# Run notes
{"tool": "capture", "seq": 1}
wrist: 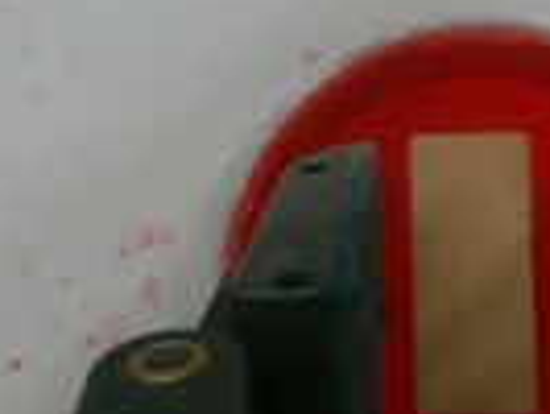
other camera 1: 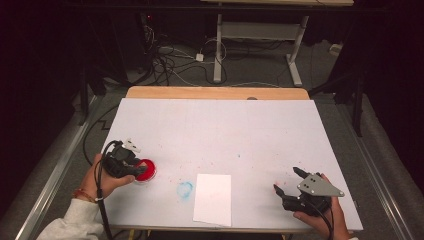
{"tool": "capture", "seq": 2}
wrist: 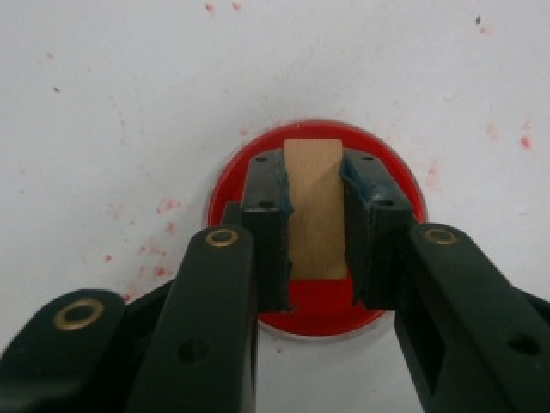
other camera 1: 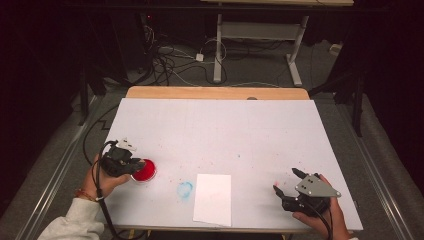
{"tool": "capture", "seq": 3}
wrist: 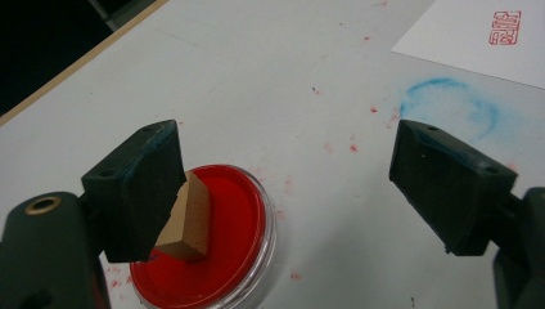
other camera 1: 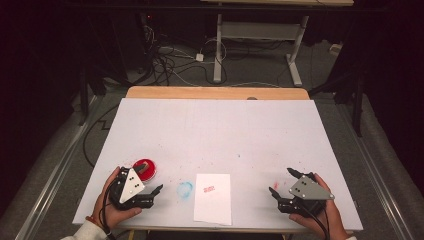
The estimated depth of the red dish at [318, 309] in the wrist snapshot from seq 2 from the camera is 12.5cm.
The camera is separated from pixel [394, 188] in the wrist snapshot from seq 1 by 13.8cm.
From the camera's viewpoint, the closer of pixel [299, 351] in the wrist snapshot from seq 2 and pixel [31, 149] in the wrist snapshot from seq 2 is pixel [299, 351] in the wrist snapshot from seq 2.
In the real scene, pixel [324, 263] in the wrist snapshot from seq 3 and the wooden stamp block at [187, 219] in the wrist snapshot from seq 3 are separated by 6.5cm, point to point.
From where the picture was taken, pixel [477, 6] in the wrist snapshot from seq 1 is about 15.3cm away.
